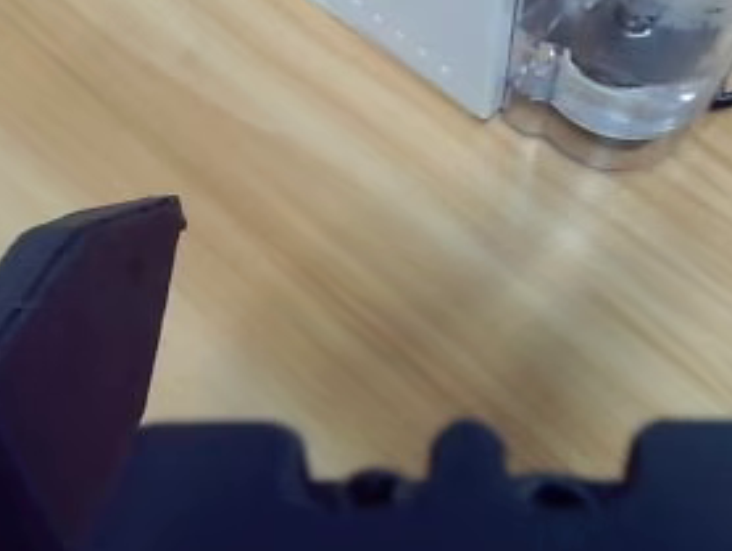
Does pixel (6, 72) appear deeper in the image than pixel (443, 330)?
Yep
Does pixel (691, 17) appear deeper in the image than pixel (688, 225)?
Nope
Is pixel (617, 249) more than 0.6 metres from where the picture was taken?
Nope
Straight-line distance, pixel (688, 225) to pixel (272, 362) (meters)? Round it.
0.16 metres
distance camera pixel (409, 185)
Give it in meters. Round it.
0.30 metres
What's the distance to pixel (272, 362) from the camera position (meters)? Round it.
0.28 metres
